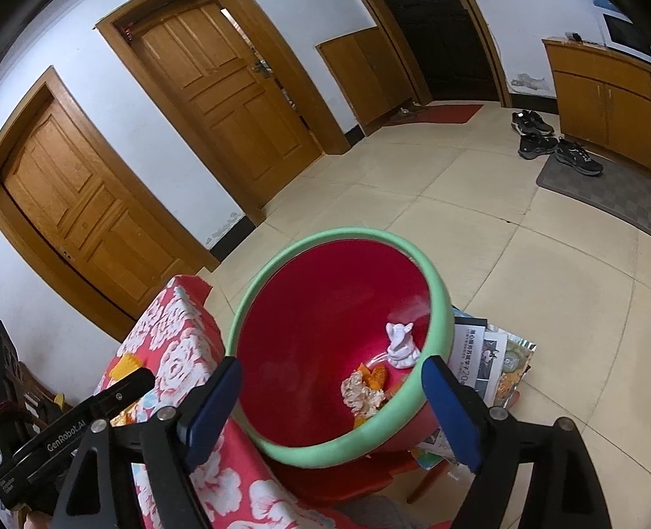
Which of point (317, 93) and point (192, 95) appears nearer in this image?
point (192, 95)

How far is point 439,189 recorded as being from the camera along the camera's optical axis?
1.134 meters

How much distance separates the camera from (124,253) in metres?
1.552

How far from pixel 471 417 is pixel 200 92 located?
2.126 m

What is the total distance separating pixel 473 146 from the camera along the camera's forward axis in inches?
48.99

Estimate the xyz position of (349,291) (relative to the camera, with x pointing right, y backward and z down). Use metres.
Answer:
(0.033, -0.364, 0.037)

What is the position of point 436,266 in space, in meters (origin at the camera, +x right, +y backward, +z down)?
(0.382, -0.866, 0.001)

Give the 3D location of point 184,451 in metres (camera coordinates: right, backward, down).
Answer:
(-0.042, -0.056, 0.054)

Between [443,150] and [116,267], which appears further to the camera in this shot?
[116,267]

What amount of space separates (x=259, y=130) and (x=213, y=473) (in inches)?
83.86

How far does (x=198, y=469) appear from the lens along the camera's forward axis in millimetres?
152

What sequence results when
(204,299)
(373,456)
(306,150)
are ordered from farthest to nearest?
1. (306,150)
2. (204,299)
3. (373,456)

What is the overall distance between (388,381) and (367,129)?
2122mm

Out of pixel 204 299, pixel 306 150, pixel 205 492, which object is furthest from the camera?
pixel 306 150

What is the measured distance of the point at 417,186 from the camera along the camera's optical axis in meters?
1.231

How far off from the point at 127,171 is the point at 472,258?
5.988ft

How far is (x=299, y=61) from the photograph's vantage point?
1522 millimetres

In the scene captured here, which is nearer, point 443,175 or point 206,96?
point 443,175

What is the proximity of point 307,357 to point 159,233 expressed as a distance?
174.3cm

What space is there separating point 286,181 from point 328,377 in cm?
193.4

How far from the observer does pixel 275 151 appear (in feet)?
6.499

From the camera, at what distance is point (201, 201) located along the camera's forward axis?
1574 mm

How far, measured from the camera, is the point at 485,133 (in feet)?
4.227
